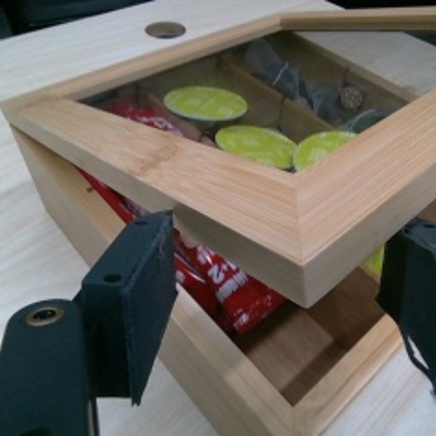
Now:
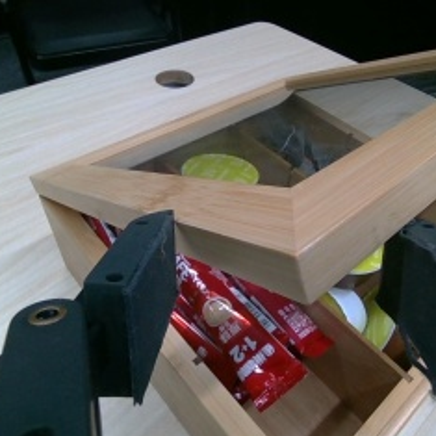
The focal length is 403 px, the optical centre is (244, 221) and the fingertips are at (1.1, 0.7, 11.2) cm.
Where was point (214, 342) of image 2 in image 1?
[192, 265]
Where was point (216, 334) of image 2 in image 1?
[194, 256]
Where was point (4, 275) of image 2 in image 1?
out of view
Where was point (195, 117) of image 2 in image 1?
[180, 48]
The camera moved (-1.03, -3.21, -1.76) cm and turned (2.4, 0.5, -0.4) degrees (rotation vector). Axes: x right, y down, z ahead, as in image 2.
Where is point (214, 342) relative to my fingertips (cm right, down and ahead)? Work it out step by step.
In image 1: (192, 265)
Lens distortion: small
Without the rotation = (192, 265) rotated by (-2.4, -0.5, 0.4) degrees = (188, 282)
Parallax in y = 282 - 342 = -60 px
Pixels from centre = 282 - 221 = 61 px
Depth = (focal length * move down - pixels from centre * move ahead) / parallax = (403 * (-3.21) - 61 * (-1.76)) / (-60) = (-1293.63 - (-107.36)) / (-60) = -1186.27 / (-60) = 19.8 cm
Right of the camera = (x - centre x) * depth / focal length = (214 - 244) * 19.8 / 403 = -1.5 cm
Down from the camera = (y - centre y) * depth / focal length = (342 - 221) * 19.8 / 403 = 5.9 cm
Offset = (right, down, depth) - fingertips = (-1.5, 5.9, 19.8) - (1.1, 0.7, 11.2) = (-2.6, 5.2, 8.6) cm
Would the fingertips close on that exact spot? no
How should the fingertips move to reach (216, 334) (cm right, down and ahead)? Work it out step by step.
In image 1: (194, 256)
Lens distortion: small
Without the rotation = (194, 256) rotated by (-2.4, -0.5, 0.4) degrees = (190, 273)
Parallax in y = 273 - 334 = -61 px
Pixels from centre = 273 - 221 = 52 px
Depth = (focal length * move down - pixels from centre * move ahead) / parallax = (403 * (-3.21) - 52 * (-1.76)) / (-61) = (-1293.63 - (-91.52)) / (-61) = -1202.11 / (-61) = 19.7 cm
Right of the camera = (x - centre x) * depth / focal length = (216 - 244) * 19.7 / 403 = -1.4 cm
Down from the camera = (y - centre y) * depth / focal length = (334 - 221) * 19.7 / 403 = 5.5 cm
Offset = (right, down, depth) - fingertips = (-1.4, 5.5, 19.7) - (1.1, 0.7, 11.2) = (-2.5, 4.8, 8.5) cm
Would the fingertips close on that exact spot? no
